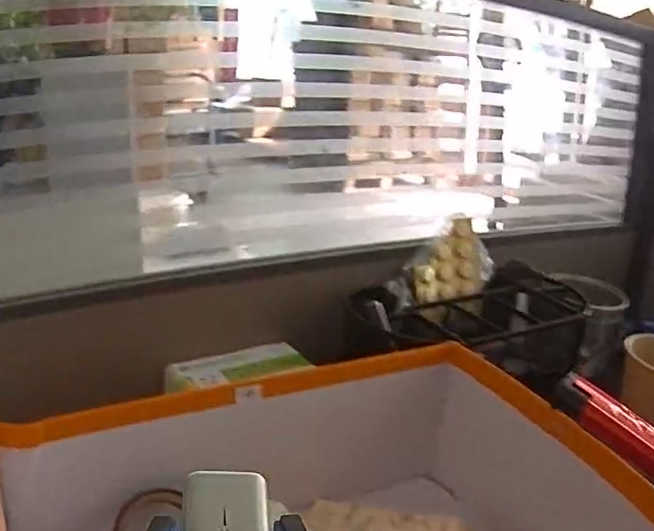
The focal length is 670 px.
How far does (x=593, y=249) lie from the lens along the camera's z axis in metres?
0.679

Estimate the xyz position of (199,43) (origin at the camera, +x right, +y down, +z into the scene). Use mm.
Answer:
(-77, -144, 403)

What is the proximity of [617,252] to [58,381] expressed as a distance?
596mm

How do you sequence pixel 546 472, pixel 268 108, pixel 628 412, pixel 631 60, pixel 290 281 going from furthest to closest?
1. pixel 631 60
2. pixel 290 281
3. pixel 268 108
4. pixel 546 472
5. pixel 628 412

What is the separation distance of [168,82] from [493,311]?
312 mm

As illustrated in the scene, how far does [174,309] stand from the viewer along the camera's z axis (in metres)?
0.439

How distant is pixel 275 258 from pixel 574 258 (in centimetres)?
34.8

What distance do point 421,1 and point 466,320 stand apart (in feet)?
0.829

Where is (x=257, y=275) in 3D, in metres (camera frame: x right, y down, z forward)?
(-0.049, 0.007, 0.467)

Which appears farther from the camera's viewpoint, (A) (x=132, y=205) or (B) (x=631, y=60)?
(B) (x=631, y=60)

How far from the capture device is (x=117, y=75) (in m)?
0.381

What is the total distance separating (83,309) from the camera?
40.4 cm

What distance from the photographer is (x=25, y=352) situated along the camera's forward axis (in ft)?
1.274

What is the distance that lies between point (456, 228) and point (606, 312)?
6.50 inches

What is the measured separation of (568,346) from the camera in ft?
1.686

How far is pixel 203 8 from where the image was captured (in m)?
0.398

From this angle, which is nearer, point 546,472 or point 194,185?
point 546,472

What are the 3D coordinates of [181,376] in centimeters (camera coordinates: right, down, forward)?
(-9.8, 7.4, 43.4)

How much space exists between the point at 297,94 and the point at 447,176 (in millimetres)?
159

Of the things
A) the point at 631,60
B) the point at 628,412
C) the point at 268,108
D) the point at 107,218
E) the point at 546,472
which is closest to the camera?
the point at 628,412

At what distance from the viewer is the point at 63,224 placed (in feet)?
1.279

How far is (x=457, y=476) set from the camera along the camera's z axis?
43.0 centimetres

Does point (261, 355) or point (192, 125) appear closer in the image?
point (192, 125)
